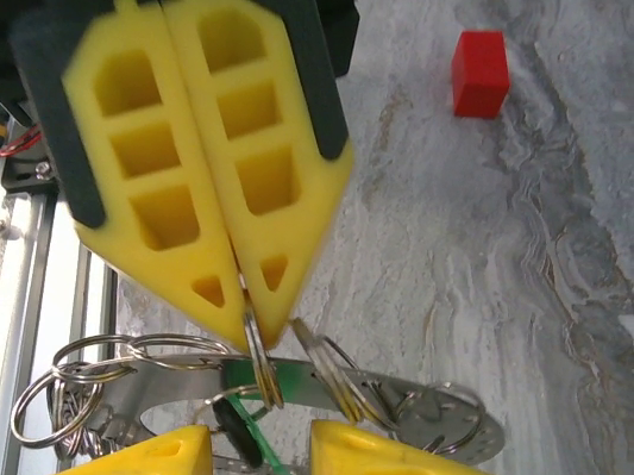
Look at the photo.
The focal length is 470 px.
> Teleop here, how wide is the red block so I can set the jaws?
Something like 3.9 cm.
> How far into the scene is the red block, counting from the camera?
The depth is 32.1 cm.
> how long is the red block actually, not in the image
6.4 cm or so.
